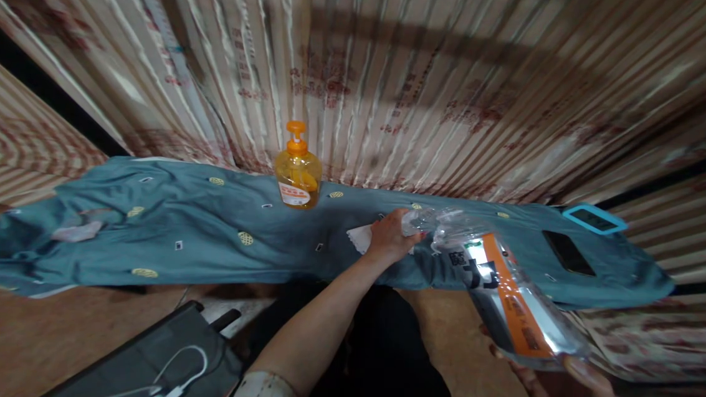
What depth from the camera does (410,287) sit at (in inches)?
16.35

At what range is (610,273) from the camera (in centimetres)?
53.0

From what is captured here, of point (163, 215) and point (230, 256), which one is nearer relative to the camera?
point (230, 256)

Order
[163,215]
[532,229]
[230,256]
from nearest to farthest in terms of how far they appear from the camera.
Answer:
[230,256] → [163,215] → [532,229]

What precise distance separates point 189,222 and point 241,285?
495 millimetres

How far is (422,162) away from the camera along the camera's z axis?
36.10 inches

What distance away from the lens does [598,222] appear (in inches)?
25.61

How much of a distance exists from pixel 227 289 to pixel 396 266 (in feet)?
2.228

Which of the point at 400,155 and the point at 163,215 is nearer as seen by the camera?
the point at 163,215

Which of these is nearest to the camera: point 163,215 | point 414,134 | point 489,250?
point 489,250

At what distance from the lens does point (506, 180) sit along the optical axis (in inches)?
42.62

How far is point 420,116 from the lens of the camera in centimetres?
74.4

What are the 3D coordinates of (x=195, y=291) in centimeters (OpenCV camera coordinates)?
(-55.4, 43.5, 72.0)

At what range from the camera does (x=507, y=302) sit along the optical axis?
0.711ft

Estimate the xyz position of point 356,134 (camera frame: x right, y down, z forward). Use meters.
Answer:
(0.017, -0.354, 0.826)

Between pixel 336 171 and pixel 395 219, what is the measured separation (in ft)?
2.390

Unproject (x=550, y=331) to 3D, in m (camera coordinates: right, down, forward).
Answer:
(0.202, 0.180, 0.199)

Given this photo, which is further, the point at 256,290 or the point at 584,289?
the point at 256,290

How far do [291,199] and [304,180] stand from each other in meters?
0.072

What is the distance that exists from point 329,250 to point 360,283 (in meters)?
0.179

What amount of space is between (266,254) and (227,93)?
830 millimetres

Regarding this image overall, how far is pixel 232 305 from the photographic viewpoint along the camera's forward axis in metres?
0.702

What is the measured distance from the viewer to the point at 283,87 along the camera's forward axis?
0.752 metres
